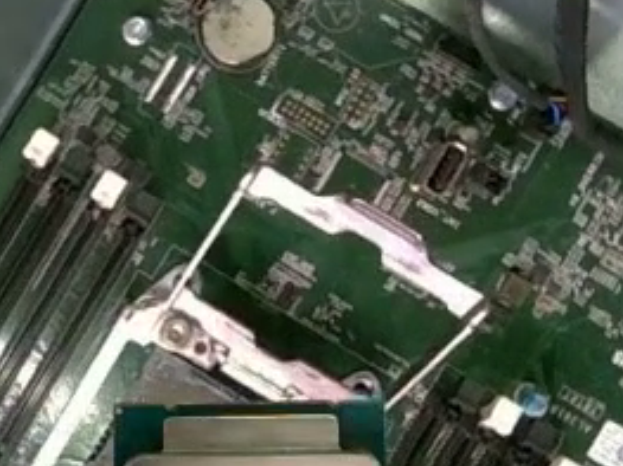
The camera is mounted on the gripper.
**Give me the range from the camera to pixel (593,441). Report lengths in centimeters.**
27.0 centimeters

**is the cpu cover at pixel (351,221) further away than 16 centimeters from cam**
yes

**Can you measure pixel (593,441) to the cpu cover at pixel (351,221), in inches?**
3.4 inches

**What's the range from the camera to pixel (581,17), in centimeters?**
20.3 centimeters

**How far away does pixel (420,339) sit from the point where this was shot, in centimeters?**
26.3 centimeters

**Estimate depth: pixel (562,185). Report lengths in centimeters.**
26.4 centimeters

